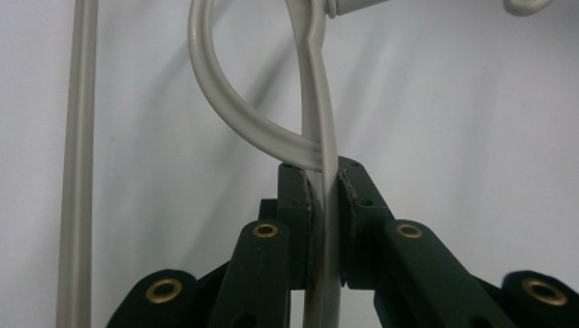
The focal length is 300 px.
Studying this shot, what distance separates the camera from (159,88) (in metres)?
0.18

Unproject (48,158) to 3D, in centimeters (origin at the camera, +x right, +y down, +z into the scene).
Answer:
(-12.5, -0.3, 15.6)

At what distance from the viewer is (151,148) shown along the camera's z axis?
165mm

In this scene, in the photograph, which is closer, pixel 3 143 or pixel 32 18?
pixel 3 143

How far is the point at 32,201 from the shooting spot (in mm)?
146

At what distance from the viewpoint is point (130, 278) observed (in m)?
0.14

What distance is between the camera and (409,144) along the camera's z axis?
18.3 centimetres

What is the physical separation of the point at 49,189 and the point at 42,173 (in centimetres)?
1.0

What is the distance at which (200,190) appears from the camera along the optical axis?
0.16 metres

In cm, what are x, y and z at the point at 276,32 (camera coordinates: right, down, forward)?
(-0.9, -9.1, 21.1)

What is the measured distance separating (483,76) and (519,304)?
0.20m

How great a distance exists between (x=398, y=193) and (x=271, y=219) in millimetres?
113

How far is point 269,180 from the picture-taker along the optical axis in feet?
0.54

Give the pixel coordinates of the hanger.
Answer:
(322,170)

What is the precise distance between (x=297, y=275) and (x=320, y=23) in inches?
3.99

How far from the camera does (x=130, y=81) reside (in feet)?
0.60

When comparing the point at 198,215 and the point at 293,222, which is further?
the point at 198,215

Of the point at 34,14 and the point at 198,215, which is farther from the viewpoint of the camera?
the point at 34,14
